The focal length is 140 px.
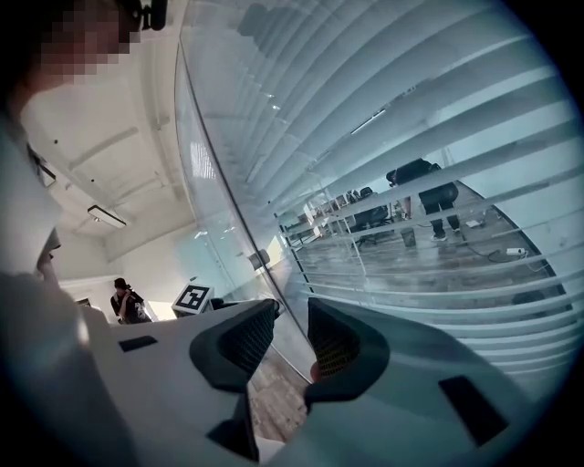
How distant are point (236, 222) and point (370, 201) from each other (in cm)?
23.4

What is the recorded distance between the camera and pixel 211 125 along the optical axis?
23.7 centimetres

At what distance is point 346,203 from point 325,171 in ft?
0.112

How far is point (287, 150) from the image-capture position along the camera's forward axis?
136 mm

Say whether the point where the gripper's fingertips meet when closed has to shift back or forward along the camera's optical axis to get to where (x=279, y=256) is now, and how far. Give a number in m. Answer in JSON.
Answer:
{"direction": "forward", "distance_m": 0.133}

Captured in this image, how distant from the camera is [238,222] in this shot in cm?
26.0

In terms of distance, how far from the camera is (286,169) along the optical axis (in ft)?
0.493

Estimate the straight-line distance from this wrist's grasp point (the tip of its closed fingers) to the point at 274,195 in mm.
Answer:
131

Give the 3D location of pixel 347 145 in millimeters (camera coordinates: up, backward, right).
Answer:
(66, -91, 44)

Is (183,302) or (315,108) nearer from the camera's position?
(315,108)

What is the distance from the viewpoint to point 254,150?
0.178 metres

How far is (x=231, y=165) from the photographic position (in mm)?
241

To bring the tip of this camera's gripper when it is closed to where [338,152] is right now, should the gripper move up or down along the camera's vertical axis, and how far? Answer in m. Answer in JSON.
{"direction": "up", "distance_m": 0.116}

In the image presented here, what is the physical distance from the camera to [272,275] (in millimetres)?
261

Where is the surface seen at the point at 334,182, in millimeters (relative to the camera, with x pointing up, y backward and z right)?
(43, -114, 39)

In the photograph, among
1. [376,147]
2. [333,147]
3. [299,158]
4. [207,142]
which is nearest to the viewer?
[376,147]

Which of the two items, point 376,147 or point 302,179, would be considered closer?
point 376,147

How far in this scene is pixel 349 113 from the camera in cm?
7.8

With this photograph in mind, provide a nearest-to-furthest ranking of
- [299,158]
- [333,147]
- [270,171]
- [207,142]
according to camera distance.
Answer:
[333,147], [299,158], [270,171], [207,142]

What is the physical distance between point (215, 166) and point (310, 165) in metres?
0.225

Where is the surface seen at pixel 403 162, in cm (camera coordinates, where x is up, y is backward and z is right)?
(4.4, -6.8, 7.3)

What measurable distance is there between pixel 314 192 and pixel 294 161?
4.0cm

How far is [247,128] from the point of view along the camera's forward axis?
0.550ft

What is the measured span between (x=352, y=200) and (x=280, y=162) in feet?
0.310

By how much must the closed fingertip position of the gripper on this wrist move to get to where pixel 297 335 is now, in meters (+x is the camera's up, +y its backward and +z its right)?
(-0.205, -0.191, 0.025)

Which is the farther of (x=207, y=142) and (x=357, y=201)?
(x=207, y=142)

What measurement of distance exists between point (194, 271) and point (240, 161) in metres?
2.803
